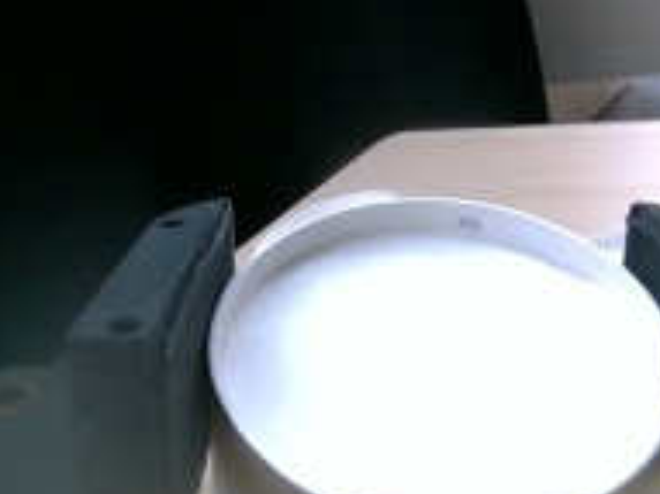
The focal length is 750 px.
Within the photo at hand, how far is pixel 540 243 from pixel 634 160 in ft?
1.501

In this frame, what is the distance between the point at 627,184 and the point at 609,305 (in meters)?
0.434

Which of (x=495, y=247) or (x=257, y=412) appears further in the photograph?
(x=495, y=247)

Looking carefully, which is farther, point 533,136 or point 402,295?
point 533,136

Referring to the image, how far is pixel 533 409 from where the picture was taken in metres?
0.079

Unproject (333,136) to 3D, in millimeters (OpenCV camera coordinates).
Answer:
(8, -199, 1341)

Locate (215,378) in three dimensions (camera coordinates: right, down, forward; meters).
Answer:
(-0.012, 0.014, 0.080)

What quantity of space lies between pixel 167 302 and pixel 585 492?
0.043 m

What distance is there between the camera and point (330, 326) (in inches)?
3.52

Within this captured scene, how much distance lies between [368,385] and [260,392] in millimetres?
12

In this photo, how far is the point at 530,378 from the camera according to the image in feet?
0.269

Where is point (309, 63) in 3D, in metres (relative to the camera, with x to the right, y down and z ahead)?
(-0.035, -0.322, 1.307)

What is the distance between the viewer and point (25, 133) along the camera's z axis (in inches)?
43.39

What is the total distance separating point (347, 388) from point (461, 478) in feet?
0.053

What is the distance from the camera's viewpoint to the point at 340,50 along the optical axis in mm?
1314

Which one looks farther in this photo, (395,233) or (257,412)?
(395,233)

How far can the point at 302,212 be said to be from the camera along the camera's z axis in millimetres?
679

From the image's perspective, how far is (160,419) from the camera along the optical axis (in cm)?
7.1

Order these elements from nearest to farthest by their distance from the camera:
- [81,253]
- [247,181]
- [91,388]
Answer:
[91,388], [81,253], [247,181]

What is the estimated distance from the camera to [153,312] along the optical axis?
72mm

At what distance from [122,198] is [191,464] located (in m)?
1.131

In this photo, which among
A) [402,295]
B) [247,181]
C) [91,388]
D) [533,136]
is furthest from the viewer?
[247,181]

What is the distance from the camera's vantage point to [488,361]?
0.085 meters
